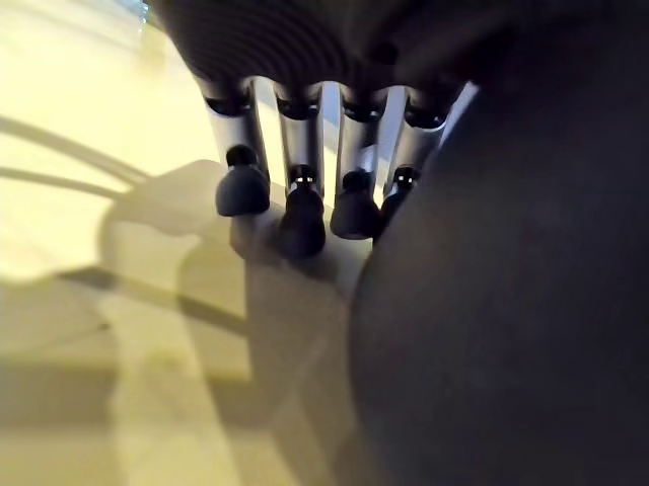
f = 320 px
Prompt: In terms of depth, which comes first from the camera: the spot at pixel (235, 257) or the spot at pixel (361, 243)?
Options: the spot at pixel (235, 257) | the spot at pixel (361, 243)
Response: the spot at pixel (235, 257)

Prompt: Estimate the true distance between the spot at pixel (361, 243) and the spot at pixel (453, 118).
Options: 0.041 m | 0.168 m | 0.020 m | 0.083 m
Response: 0.041 m

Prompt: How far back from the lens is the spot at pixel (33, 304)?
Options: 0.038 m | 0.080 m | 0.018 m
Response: 0.038 m

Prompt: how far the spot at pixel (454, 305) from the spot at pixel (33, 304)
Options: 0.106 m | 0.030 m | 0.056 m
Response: 0.056 m

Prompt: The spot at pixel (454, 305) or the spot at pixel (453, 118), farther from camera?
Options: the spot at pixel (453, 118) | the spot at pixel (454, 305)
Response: the spot at pixel (453, 118)

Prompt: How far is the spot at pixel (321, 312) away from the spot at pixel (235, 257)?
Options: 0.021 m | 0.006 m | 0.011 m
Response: 0.021 m

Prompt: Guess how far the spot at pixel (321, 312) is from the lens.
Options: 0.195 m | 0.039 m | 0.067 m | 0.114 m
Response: 0.067 m

